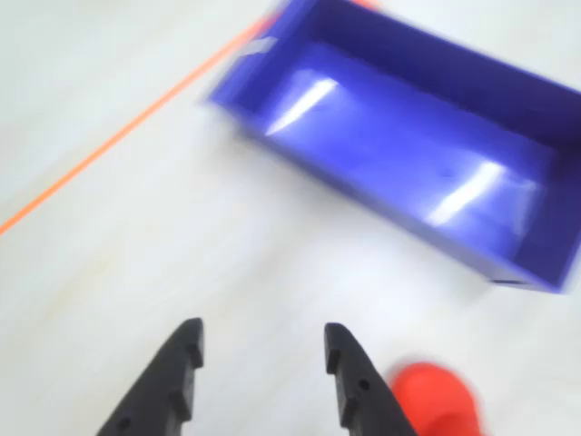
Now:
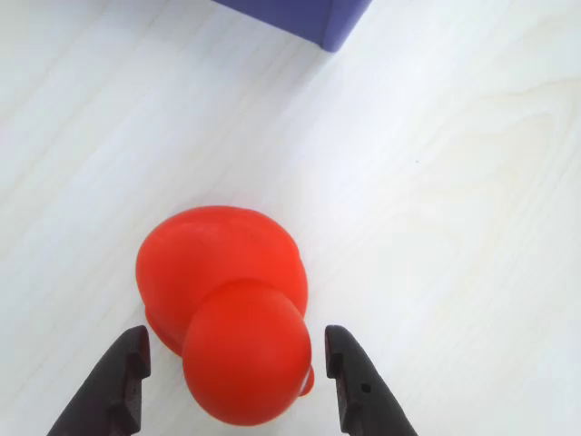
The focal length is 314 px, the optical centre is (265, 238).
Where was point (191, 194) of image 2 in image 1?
[388, 360]
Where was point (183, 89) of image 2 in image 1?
[384, 287]
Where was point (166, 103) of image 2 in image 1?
[373, 295]
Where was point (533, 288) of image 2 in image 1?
out of view
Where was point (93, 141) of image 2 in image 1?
[326, 314]
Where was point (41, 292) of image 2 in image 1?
[287, 414]
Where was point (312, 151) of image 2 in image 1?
[479, 340]
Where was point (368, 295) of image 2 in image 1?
out of view
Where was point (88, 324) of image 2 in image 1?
out of view
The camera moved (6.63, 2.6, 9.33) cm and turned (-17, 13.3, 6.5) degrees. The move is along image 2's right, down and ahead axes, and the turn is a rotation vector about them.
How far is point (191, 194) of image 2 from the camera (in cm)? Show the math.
Match in image 1: (388, 360)
Lens distortion: small
Corrected for the turn = (388, 360) rotated by (17, -13.3, -6.5) degrees = (311, 248)
Disparity in x = 311 - 191 = 120 px
Pixels from centre = 311 - 265 = 46 px
Depth = (focal length * move right - pixels from centre * move ahead) / disparity = (314 * 6.63 - 46 * 9.33) / 120 = (2081.82 - 429.18) / 120 = 1652.64 / 120 = 13.8 cm
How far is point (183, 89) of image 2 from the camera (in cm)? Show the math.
Match in image 1: (384, 287)
Lens distortion: small
Corrected for the turn = (384, 287) rotated by (17, -13.3, -6.5) degrees = (305, 184)
Disparity in x = 305 - 183 = 122 px
Pixels from centre = 305 - 265 = 40 px
Depth = (focal length * move right - pixels from centre * move ahead) / disparity = (314 * 6.63 - 40 * 9.33) / 122 = (2081.82 - 373.2) / 122 = 1708.62 / 122 = 14.0 cm
